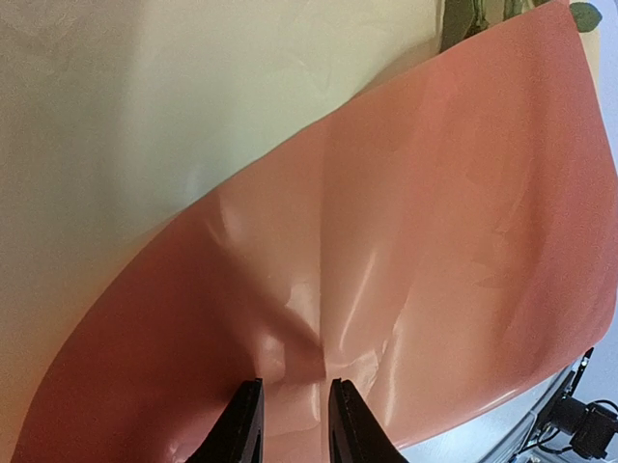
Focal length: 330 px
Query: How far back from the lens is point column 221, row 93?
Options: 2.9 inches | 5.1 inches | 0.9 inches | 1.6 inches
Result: 2.9 inches
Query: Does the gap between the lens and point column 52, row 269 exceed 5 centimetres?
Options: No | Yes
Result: Yes
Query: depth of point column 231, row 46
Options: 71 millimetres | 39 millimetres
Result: 71 millimetres
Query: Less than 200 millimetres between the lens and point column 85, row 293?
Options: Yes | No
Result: Yes
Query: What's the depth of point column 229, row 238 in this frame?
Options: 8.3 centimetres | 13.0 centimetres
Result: 8.3 centimetres
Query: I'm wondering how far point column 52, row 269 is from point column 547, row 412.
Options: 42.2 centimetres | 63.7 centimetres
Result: 63.7 centimetres
